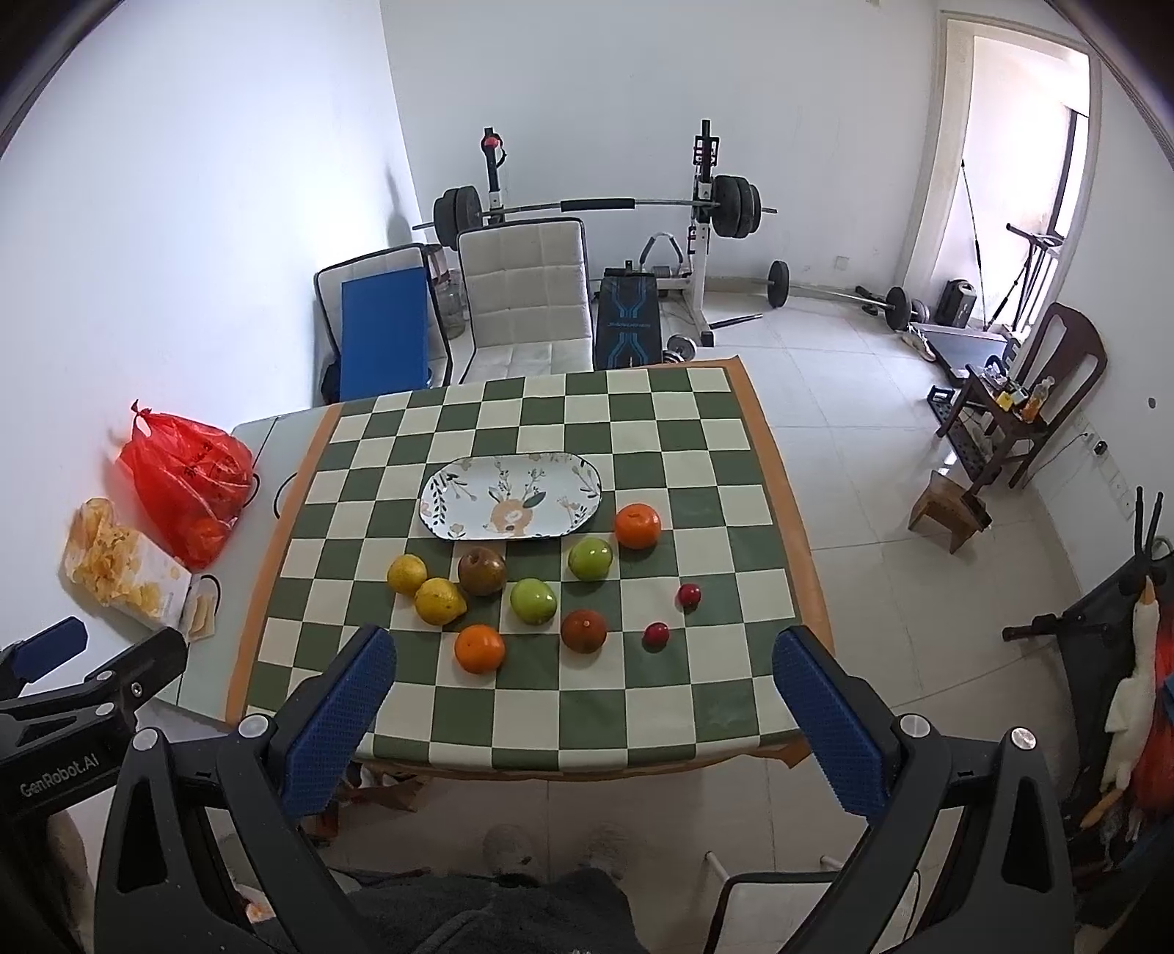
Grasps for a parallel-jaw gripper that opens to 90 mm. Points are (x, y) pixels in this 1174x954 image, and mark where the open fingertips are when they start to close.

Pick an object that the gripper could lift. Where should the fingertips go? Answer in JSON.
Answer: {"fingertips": [[554, 639], [615, 630]]}

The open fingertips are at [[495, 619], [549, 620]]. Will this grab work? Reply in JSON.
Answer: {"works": false, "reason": "finger_hits_object"}

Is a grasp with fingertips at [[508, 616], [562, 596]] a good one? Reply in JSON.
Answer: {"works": true}

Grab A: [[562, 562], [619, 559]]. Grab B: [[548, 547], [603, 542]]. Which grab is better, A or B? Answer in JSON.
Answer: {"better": "A", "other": "slips"}

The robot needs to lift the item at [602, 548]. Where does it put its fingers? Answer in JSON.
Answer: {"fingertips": [[562, 568], [619, 563]]}

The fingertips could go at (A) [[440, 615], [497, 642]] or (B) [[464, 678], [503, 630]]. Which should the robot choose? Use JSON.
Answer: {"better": "B", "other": "finger_hits_object"}

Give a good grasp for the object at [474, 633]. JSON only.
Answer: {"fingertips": [[458, 673], [506, 633]]}

